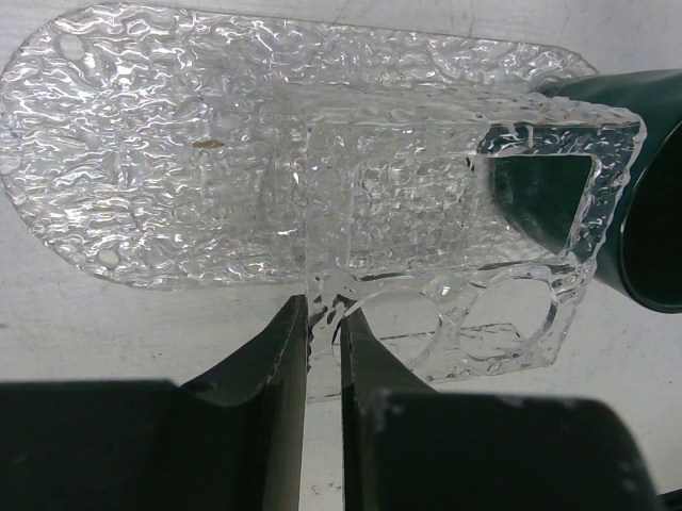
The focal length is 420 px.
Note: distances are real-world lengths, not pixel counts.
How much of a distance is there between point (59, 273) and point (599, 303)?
315 millimetres

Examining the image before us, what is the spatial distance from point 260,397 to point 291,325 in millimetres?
50

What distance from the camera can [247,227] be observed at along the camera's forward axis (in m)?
0.196

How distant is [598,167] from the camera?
4.73 inches

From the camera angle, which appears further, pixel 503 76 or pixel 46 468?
pixel 503 76

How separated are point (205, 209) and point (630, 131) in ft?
0.523

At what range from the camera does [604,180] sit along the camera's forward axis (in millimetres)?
123

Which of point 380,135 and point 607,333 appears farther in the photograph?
point 607,333

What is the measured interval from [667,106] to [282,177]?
0.472 feet

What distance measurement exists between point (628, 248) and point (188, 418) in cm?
15.8

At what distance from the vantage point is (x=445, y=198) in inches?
8.11

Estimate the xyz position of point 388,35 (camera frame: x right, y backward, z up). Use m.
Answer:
(0.021, -0.179, 0.097)

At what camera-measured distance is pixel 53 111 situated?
0.159 meters

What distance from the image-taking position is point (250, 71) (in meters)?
0.171

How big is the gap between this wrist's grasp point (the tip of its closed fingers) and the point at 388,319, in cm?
9.7

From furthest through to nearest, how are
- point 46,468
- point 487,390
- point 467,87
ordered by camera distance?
point 487,390
point 467,87
point 46,468

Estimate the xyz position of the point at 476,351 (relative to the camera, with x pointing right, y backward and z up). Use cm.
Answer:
(5.1, -15.4, -3.4)

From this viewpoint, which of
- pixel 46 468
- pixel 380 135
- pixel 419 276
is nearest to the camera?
pixel 46 468

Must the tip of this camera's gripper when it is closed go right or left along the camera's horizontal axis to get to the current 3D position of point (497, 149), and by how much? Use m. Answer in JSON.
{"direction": "right", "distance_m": 0.047}

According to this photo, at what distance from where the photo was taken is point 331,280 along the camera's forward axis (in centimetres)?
11.8

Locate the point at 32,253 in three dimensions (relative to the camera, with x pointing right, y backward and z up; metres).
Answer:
(-0.131, -0.177, 0.003)

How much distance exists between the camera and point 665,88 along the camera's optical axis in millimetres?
140

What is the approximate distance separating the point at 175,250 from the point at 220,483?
0.155 meters

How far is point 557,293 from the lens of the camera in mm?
144

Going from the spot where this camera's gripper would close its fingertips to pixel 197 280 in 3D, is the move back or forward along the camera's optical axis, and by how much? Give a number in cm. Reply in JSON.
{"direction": "forward", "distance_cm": 5.1}

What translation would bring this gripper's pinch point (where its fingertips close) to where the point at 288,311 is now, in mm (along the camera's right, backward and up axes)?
(-10, 24, 2)

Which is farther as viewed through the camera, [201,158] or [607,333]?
[607,333]
